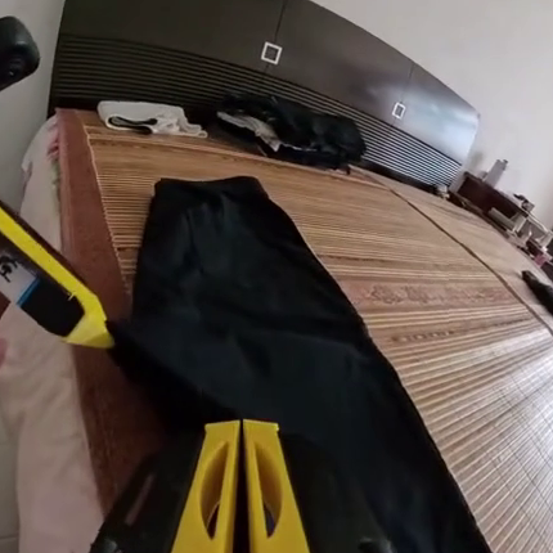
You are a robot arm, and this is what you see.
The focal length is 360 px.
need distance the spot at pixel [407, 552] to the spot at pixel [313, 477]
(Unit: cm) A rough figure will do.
25 cm.
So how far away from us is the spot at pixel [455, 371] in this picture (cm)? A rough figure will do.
50 cm.
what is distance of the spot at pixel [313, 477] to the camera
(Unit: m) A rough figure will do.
0.08 m.
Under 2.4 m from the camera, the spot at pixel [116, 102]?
Yep.
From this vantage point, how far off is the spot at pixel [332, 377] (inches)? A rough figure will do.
14 in.
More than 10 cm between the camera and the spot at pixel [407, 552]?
Yep.
